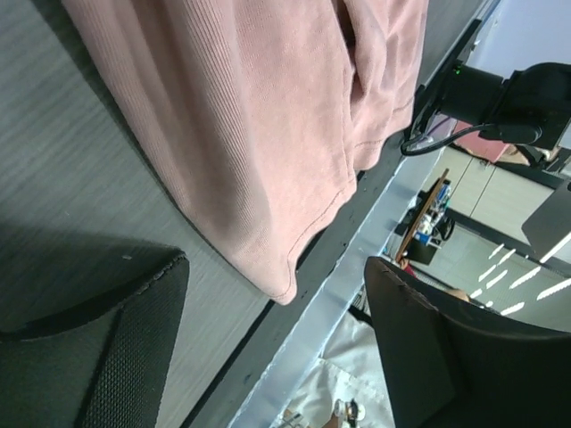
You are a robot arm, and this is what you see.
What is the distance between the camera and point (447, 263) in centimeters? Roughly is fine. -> 420
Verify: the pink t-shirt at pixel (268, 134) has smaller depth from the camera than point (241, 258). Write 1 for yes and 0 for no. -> 1
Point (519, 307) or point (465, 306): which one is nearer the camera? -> point (465, 306)
